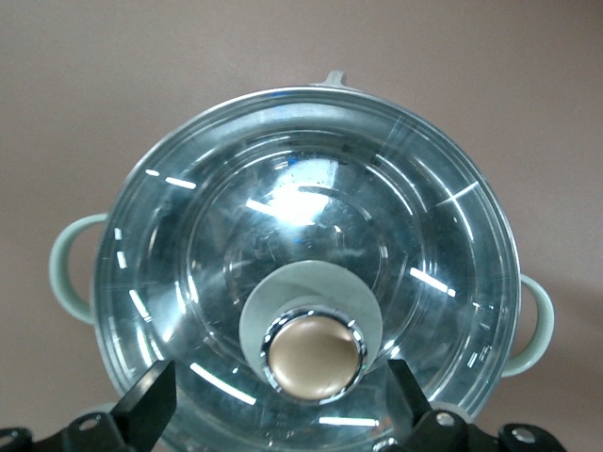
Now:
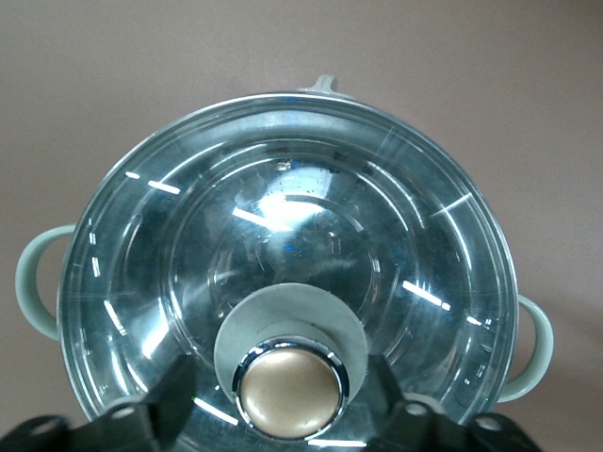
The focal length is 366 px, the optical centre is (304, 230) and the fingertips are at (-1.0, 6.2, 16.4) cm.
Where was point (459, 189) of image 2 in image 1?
[465, 177]
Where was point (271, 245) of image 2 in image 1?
[283, 235]
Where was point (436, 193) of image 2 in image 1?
[443, 180]
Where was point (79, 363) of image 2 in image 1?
[111, 347]
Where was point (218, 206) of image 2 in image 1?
[232, 199]
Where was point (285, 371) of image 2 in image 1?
[308, 338]
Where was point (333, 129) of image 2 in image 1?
[345, 120]
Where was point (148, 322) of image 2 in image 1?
[169, 310]
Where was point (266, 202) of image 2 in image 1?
[278, 194]
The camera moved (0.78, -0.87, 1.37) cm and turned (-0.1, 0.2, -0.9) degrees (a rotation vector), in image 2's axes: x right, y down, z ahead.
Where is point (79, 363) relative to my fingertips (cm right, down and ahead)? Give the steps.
Same point in image 1: (111, 347)
Lens distortion: small
Without the rotation = (111, 347) rotated by (0.1, -0.2, 0.9) degrees = (108, 343)
Parallax in x = 108 - 79 = 29 px
Pixels from centre = 108 - 304 = -196 px
Depth = (focal length × move right - pixels from centre × move ahead) / parallax = (366 × 0.78 - (-196) × 1.37) / 29 = (285.48 - (-268.52)) / 29 = 554 / 29 = 19.1 cm
Right of the camera ≈ -11.9 cm
Down from the camera ≈ 7.1 cm
Offset = (right, down, depth) - fingertips = (-11.9, 7.1, 19.1) - (-1.0, 6.2, 16.4) = (-10.9, 0.9, 2.7) cm
Between the fingers? no
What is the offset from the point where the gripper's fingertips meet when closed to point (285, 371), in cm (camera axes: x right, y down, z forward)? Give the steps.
Same point in image 1: (308, 338)
Lens distortion: small
Without the rotation = (308, 338) rotated by (0.1, -0.2, 0.9) degrees = (305, 337)
Parallax in y = 337 - 371 = -34 px
Pixels from centre = 337 - 230 = 107 px
Depth = (focal length × move down - pixels from centre × move ahead) / parallax = (366 × (-0.87) - 107 × 1.37) / (-34) = (-318.42 - 146.59) / (-34) = -465.01 / (-34) = 13.7 cm
Right of the camera = (x - centre x) × depth / focal length = (285 - 304) × 13.7 / 366 = -0.7 cm
Down from the camera = (y - centre y) × depth / focal length = (371 - 230) × 13.7 / 366 = 5.3 cm
Offset = (right, down, depth) - fingertips = (-0.7, 5.3, 13.7) - (-1.0, 6.2, 16.4) = (0.3, -0.9, -2.7) cm
Between the fingers? maybe
